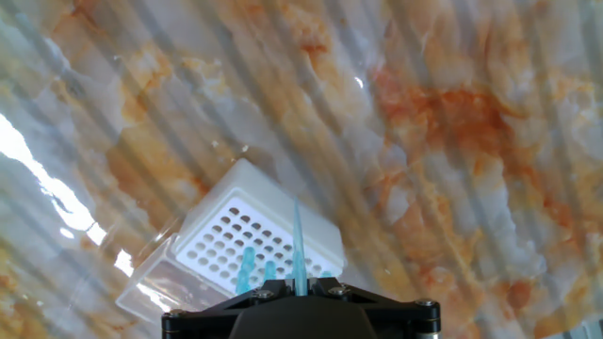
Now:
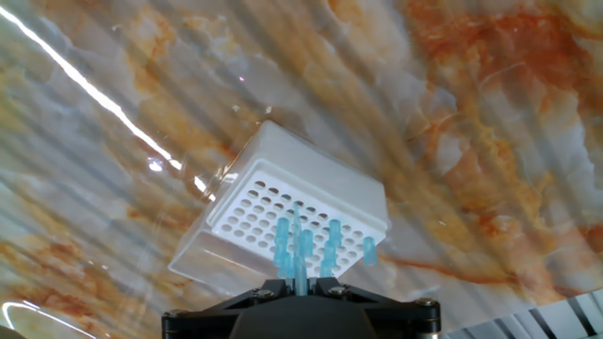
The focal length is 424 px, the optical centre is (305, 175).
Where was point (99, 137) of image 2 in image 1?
[72, 159]
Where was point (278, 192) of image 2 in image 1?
[249, 221]
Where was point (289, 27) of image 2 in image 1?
[275, 78]
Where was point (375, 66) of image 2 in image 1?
[343, 119]
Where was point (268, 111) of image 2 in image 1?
[244, 150]
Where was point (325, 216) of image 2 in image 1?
[289, 248]
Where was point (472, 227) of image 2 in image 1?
[413, 277]
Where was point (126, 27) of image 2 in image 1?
[127, 59]
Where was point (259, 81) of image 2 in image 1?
[241, 121]
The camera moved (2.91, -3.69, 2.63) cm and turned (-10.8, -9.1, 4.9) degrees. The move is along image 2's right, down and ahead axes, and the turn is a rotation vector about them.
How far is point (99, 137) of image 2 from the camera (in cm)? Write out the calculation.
In image 1: (72, 159)
Lens distortion: small
Corrected for the turn = (72, 159) rotated by (10.8, 9.1, -4.9) degrees = (146, 98)
Disparity in x = 146 - 99 = 47 px
Pixels from centre = 146 - 305 = -159 px
Depth = (focal length * move right - pixels from centre * move ahead) / disparity = (424 * 2.91 - (-159) * 2.63) / 47 = (1233.84 - (-418.17)) / 47 = 1652.01 / 47 = 35.1 cm
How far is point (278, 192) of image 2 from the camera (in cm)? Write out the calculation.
In image 1: (249, 221)
Lens distortion: small
Corrected for the turn = (249, 221) rotated by (10.8, 9.1, -4.9) degrees = (318, 142)
Disparity in y = 142 - 192 = -50 px
Pixels from centre = 142 - 175 = -33 px
Depth = (focal length * move down - pixels from centre * move ahead) / disparity = (424 * (-3.69) - (-33) * 2.63) / (-50) = (-1564.56 - (-86.79)) / (-50) = -1477.77 / (-50) = 29.6 cm
